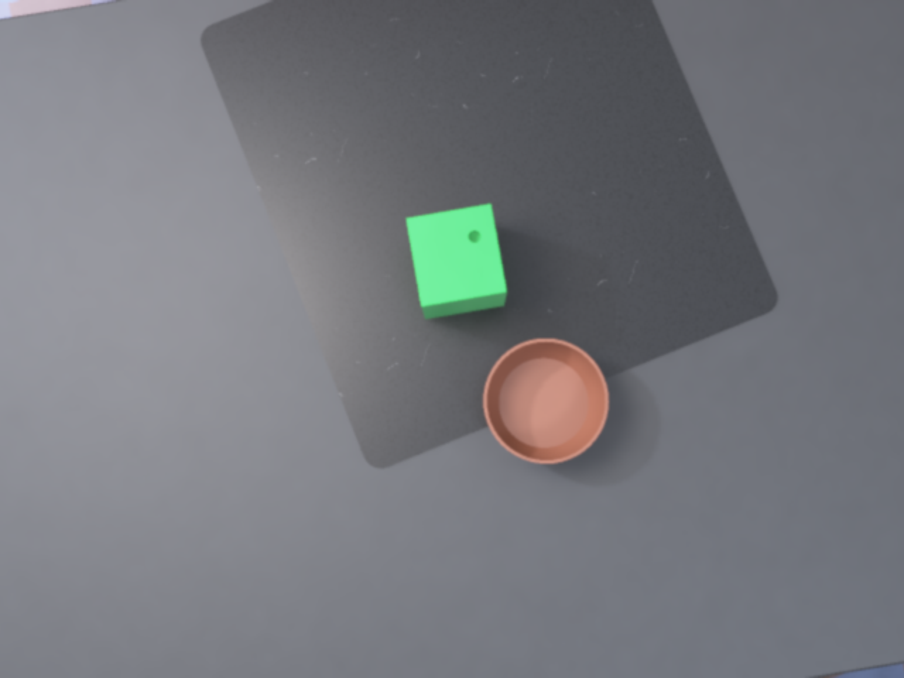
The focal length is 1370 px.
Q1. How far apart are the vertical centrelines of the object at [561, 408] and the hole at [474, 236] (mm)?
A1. about 119 mm

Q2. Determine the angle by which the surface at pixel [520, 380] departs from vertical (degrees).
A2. about 90°

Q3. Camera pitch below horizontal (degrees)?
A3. about 84°

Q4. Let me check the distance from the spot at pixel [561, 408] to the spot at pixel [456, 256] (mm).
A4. about 143 mm

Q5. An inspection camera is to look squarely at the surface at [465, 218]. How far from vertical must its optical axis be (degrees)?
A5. about 0°

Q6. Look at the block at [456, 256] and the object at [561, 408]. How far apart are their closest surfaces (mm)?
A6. about 33 mm

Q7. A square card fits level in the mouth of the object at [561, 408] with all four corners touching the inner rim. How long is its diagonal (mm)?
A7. about 82 mm

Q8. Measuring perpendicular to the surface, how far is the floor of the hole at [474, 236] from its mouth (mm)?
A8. about 5 mm

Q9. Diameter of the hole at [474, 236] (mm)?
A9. about 9 mm

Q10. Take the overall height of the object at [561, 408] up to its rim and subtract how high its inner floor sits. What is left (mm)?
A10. about 29 mm

